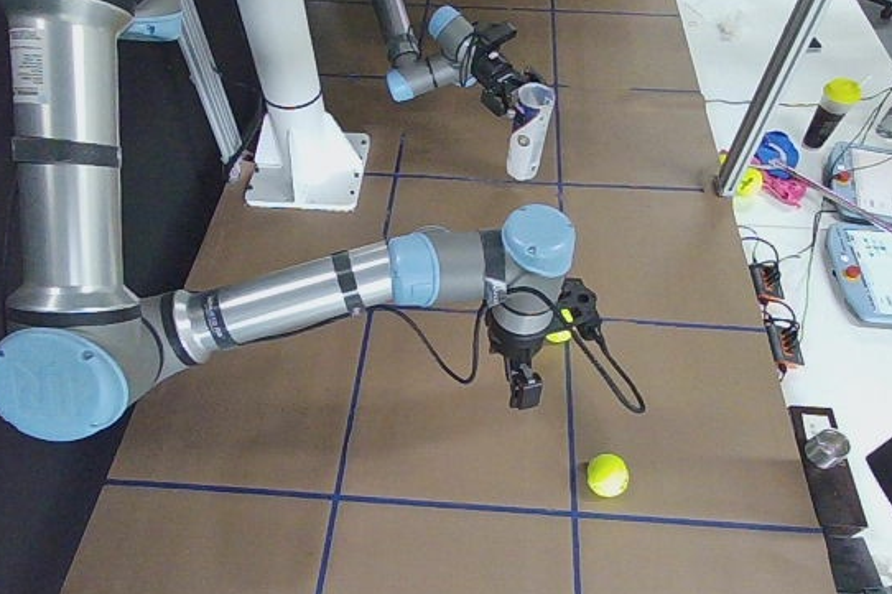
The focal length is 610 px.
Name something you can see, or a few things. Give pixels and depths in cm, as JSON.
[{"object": "small metal cup", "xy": [825, 448], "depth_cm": 108.1}, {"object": "dark bottle yellow lid", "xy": [838, 94], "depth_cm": 156.3}, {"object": "spare tennis ball on desk", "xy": [751, 180], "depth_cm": 154.9}]
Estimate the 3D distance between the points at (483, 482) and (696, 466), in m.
0.374
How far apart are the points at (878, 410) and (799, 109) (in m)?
1.008
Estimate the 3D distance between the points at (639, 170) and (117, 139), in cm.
121.1
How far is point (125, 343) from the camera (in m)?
0.615
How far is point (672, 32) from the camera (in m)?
1.863
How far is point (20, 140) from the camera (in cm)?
54.4
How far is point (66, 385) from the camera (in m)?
0.565
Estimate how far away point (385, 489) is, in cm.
102.8
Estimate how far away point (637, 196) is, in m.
1.437
